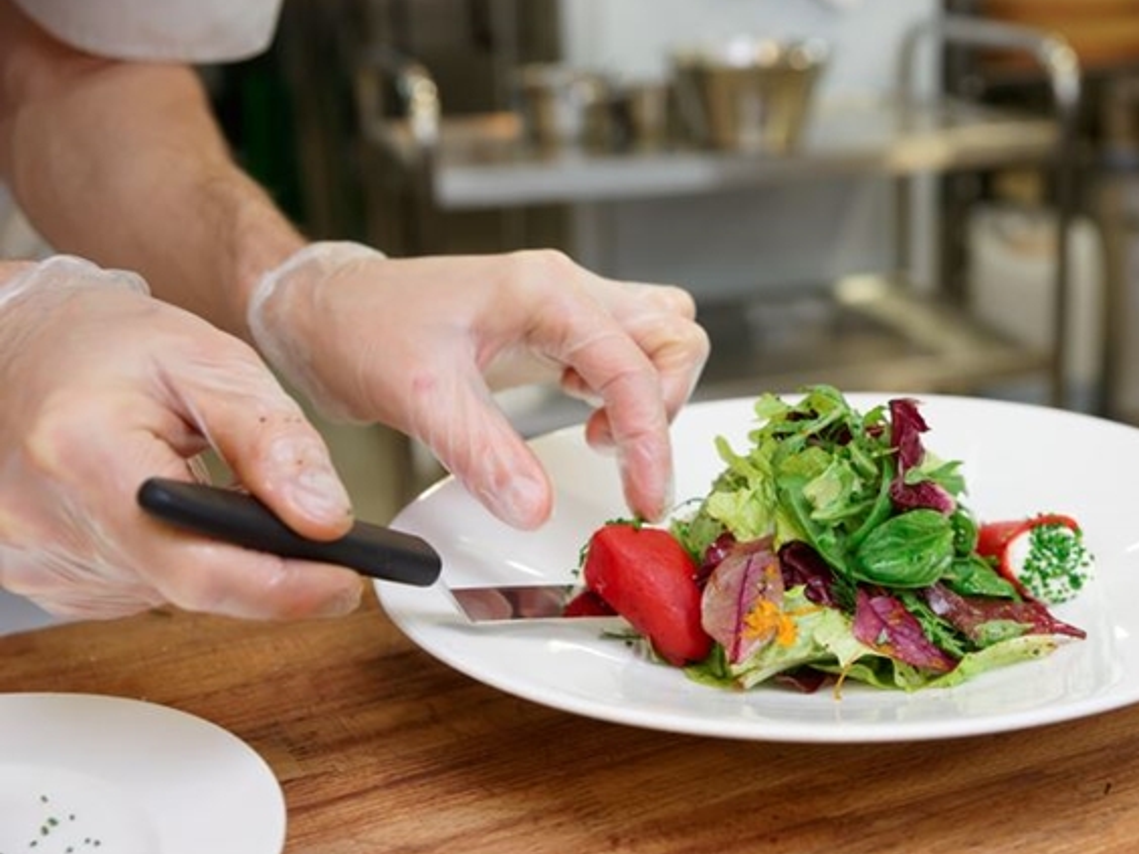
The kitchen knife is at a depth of 30.0 in.
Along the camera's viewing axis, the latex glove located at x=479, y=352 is 33.7 in out.
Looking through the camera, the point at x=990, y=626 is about 32.0 in away.
